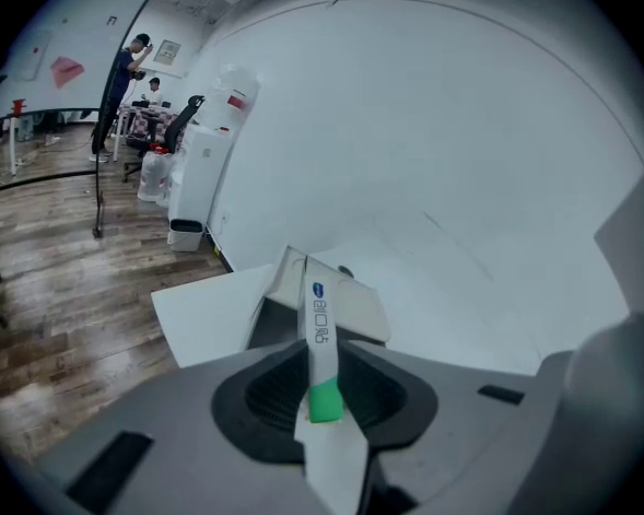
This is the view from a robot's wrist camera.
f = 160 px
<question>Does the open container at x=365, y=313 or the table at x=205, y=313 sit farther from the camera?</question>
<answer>Out of the open container at x=365, y=313 and the table at x=205, y=313, the one further from the camera is the open container.</answer>
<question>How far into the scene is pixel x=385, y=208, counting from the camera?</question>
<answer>The distance between the lens and pixel x=385, y=208 is 21.7 inches.</answer>
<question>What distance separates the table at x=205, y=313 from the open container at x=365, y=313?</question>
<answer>The segment joining the table at x=205, y=313 and the open container at x=365, y=313 has a length of 10.7 inches.</answer>
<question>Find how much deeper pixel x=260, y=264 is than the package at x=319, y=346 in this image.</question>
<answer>In this image, pixel x=260, y=264 is behind the package at x=319, y=346 by roughly 31.6 inches.</answer>
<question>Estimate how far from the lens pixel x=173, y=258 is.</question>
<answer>Judging by eye, pixel x=173, y=258 is 36.0 inches from the camera.</answer>
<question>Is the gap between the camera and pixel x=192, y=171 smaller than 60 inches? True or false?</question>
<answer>True.</answer>
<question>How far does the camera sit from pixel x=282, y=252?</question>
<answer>Along the camera's viewing axis, pixel x=282, y=252 is 11.6 inches out.</answer>
